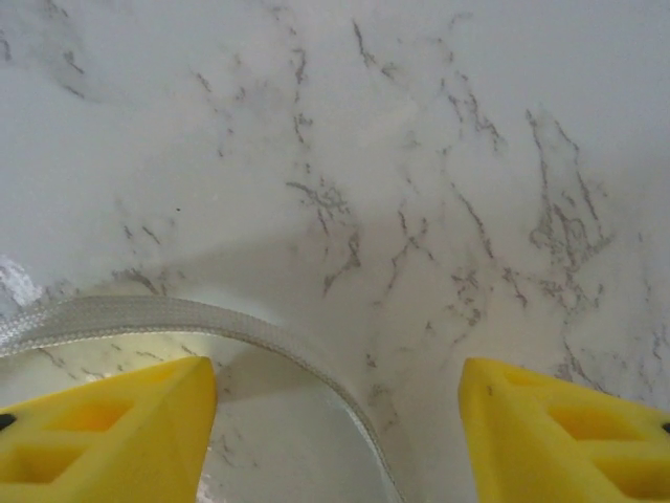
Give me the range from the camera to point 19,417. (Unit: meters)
roughly 0.065 m

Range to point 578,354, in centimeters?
roughly 10.3 cm

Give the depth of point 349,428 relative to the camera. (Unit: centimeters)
roughly 9.9 cm

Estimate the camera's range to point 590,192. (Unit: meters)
roughly 0.096 m

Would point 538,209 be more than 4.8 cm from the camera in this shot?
yes

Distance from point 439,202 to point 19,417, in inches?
roughly 3.4 in

